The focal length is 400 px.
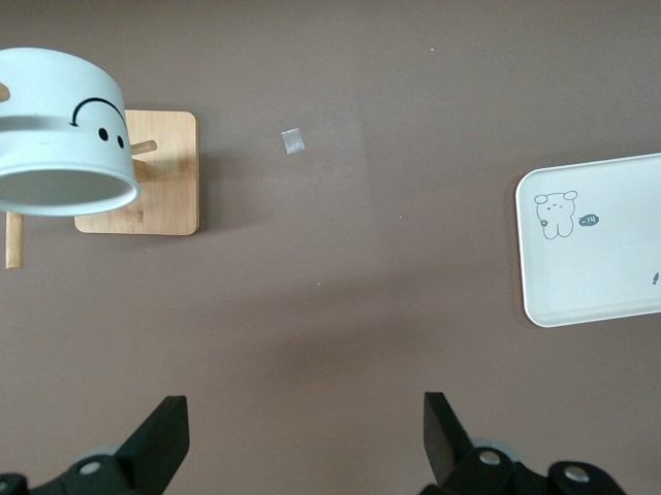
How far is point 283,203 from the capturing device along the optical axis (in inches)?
21.12

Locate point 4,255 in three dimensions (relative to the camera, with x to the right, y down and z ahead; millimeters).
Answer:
(-445, 5, 536)

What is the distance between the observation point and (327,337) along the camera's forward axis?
0.558 meters

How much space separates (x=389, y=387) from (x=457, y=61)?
1.484ft

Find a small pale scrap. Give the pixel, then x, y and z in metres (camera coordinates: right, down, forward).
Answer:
(293, 141), at (-0.053, -0.146, 0.528)

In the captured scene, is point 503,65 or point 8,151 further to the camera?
point 503,65

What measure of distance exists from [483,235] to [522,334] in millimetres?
153

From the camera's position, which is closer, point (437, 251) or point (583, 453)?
point (437, 251)

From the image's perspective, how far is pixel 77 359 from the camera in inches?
21.80

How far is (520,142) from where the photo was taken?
1.751ft

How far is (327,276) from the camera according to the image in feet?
1.799

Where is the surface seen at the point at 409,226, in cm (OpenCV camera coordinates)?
(10.3, -3.5, 54.3)

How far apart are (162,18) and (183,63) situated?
0.061 meters

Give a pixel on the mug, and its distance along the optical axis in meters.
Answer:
(58,130), 0.245 meters

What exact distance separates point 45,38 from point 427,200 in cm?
53.5

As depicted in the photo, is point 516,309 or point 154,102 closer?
point 154,102

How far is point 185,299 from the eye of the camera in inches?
21.57

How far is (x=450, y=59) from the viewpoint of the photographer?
520 mm

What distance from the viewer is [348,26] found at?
51.3 cm
